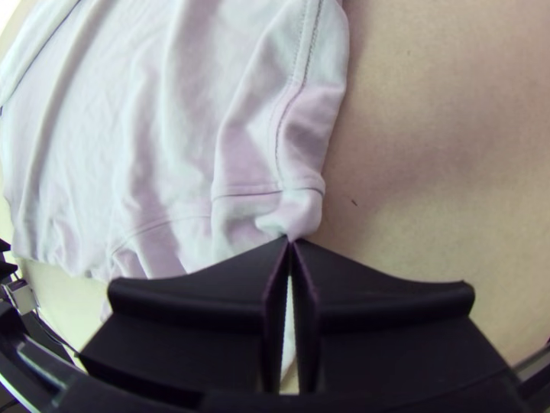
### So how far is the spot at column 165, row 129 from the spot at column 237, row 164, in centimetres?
5.5

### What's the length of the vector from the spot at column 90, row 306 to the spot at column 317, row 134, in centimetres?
32.1

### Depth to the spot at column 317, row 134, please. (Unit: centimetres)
11.5

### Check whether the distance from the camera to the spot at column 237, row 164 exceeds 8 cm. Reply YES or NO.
YES

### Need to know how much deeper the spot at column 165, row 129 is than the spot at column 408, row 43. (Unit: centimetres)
4.2

